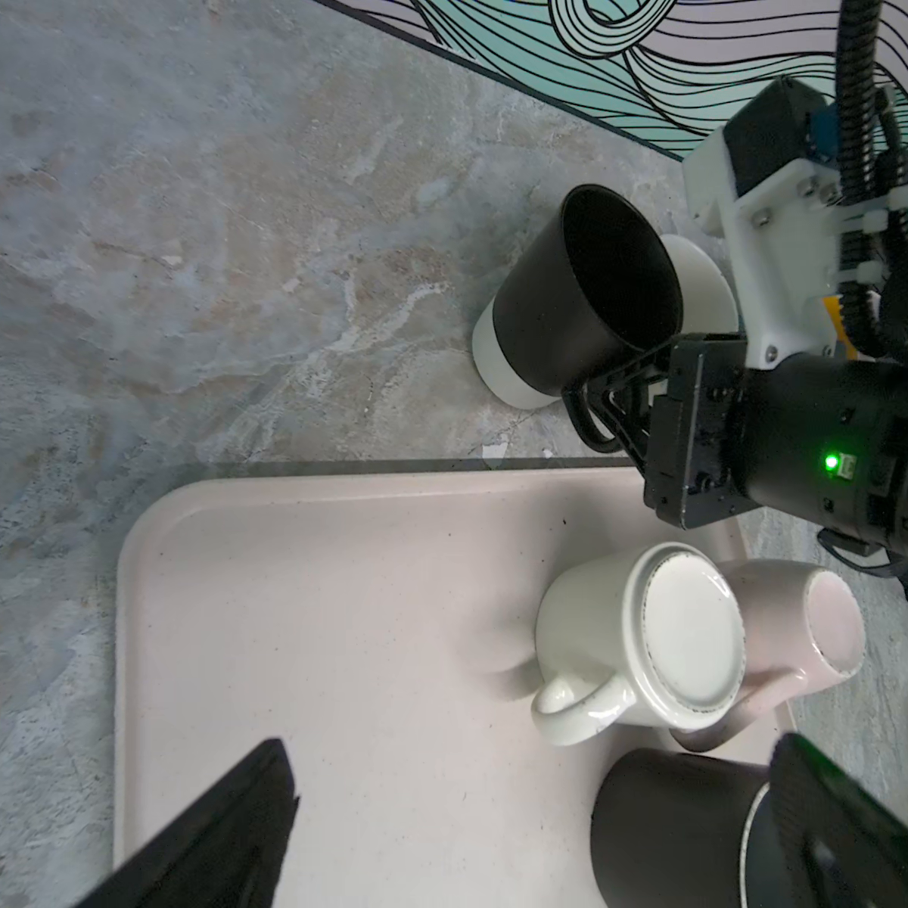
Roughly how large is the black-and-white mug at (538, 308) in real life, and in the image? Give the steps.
Actual size ≈ 12.3 cm
Edges: (472, 344), (661, 242)
Size in the image = √((661 - 472)² + (344 - 242)²) = 215 px
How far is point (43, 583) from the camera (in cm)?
19.4
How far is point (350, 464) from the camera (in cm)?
26.9
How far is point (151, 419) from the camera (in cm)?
22.8
